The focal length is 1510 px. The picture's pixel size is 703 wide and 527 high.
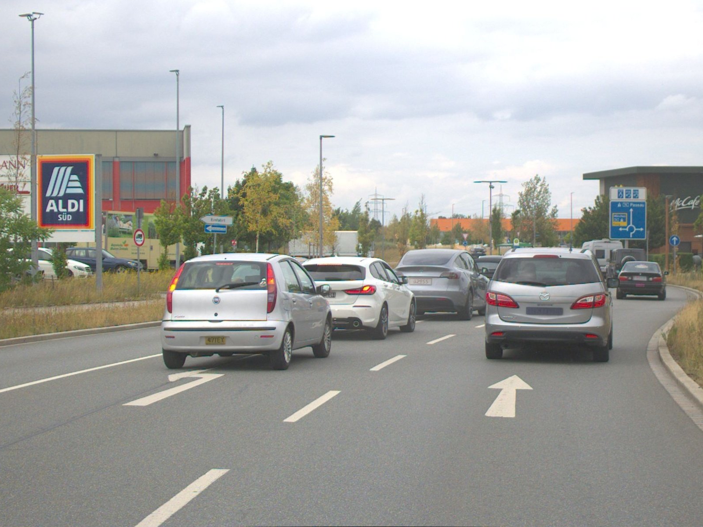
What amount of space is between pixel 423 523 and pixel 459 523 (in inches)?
8.0

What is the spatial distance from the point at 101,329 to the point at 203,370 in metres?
11.4

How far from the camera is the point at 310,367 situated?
19.7 m

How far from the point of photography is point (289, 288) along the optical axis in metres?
18.6

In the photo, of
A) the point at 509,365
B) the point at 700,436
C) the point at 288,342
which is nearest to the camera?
the point at 700,436

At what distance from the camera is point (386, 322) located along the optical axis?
25.5m

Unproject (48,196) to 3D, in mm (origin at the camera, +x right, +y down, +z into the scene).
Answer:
(-9702, -2153, 48343)

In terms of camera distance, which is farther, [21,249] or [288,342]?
[21,249]

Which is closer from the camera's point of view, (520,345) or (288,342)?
(288,342)

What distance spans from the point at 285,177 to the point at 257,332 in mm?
48245

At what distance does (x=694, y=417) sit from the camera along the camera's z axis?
1430cm

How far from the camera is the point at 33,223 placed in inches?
1602

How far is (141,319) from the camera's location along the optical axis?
3263 cm

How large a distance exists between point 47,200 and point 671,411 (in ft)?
119

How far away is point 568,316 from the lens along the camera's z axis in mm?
20259

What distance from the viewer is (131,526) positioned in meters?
8.20

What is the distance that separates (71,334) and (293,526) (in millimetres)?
20475

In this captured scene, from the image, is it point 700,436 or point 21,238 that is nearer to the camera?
point 700,436

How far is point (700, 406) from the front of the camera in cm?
1538

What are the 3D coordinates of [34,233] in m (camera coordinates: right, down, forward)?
(-8.55, -0.81, 40.56)

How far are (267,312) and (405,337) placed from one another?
8656 mm

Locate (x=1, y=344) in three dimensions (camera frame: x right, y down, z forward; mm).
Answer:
(-5870, 1357, 25249)

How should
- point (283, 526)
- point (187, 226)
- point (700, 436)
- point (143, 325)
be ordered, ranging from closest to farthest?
point (283, 526) < point (700, 436) < point (143, 325) < point (187, 226)
